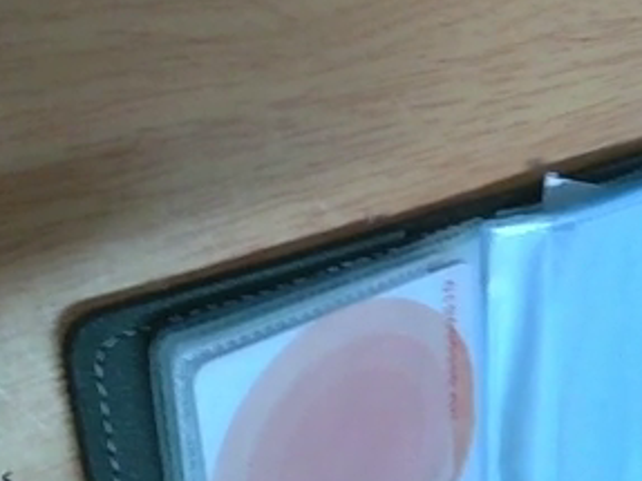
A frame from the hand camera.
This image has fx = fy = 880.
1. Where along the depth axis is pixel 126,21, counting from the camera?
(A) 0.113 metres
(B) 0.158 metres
A
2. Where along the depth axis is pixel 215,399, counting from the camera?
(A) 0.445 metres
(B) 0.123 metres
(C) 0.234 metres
B
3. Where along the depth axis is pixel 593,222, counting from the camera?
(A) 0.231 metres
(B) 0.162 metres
B
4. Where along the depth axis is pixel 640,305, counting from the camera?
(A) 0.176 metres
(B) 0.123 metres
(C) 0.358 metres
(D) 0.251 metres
A
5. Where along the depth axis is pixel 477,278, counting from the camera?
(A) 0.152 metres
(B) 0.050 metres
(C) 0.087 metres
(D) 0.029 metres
A
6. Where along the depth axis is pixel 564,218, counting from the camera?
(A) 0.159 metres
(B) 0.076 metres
A
